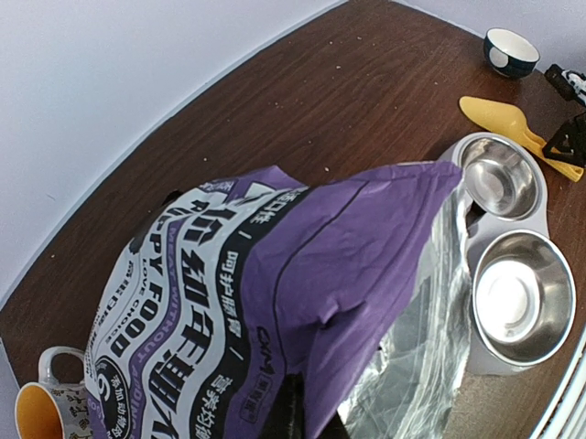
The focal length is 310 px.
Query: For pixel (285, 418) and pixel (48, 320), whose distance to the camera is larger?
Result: Given pixel (285, 418) and pixel (48, 320), the farther one from the lens is pixel (48, 320).
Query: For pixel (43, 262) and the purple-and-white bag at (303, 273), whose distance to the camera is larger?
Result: Given pixel (43, 262) and the purple-and-white bag at (303, 273), the farther one from the lens is pixel (43, 262).
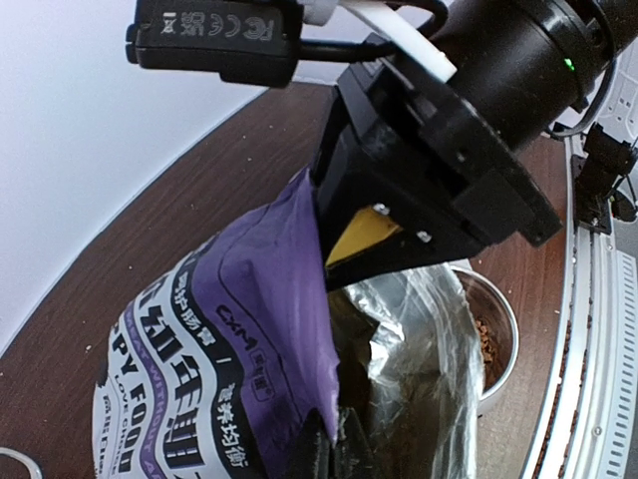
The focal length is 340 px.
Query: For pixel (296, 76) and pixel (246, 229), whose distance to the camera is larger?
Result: Given pixel (296, 76) and pixel (246, 229), the farther one from the lens is pixel (296, 76).
